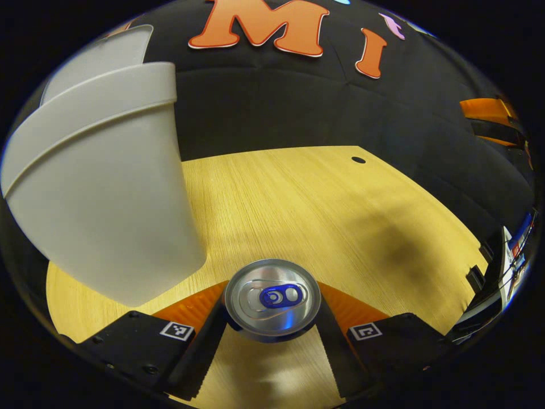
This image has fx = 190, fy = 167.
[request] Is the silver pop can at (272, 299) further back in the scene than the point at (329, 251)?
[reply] no
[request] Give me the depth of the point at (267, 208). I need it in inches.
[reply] 15.3 inches
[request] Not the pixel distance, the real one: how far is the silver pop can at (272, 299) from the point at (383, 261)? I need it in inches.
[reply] 11.3 inches
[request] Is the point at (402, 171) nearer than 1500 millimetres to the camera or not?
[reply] yes
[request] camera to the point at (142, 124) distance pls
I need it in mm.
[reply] 103 millimetres
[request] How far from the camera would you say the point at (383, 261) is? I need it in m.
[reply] 0.286 metres
